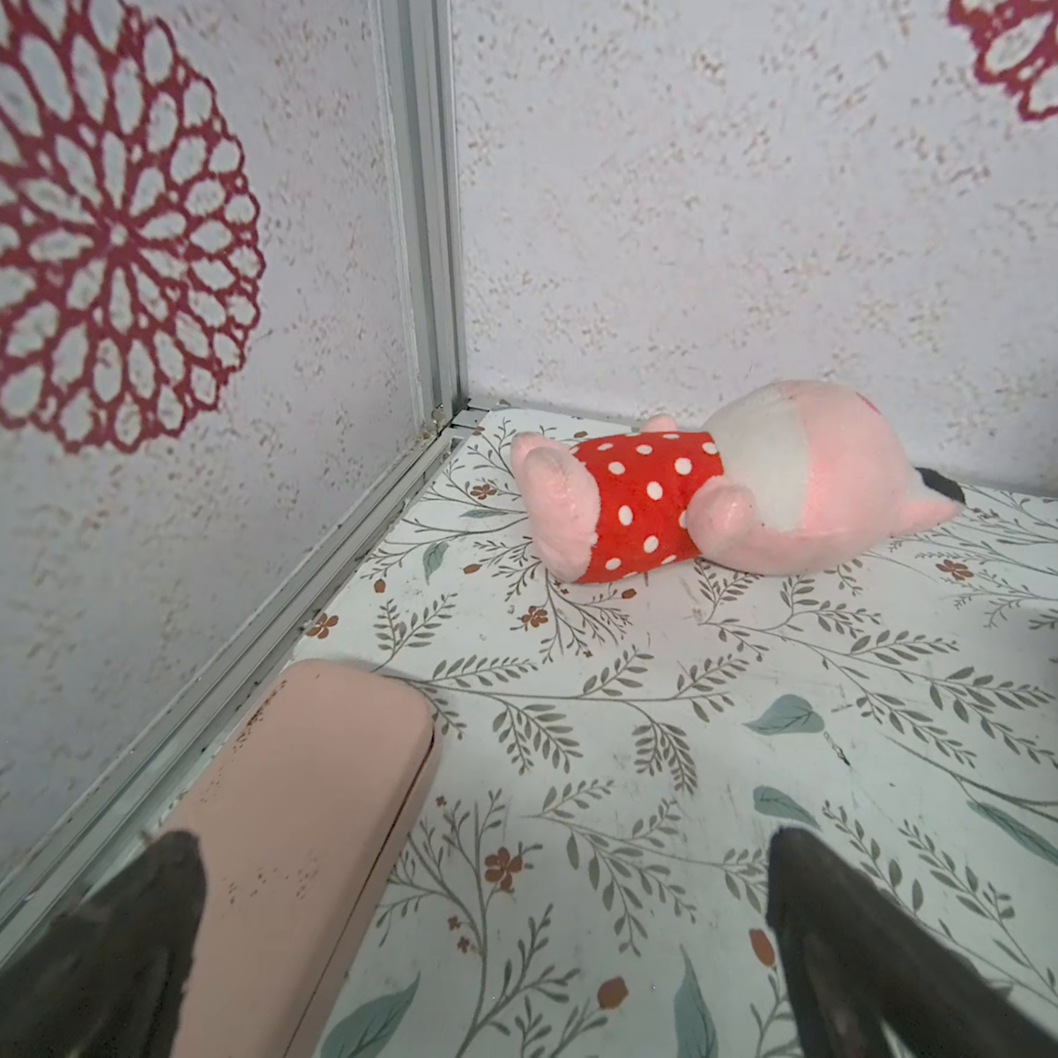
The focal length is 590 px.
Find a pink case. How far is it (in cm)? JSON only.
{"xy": [298, 809], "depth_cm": 19.5}
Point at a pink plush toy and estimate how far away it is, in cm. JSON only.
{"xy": [780, 490], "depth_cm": 25.9}
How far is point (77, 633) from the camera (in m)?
0.270
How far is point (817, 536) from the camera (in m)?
0.258
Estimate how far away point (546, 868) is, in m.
0.208
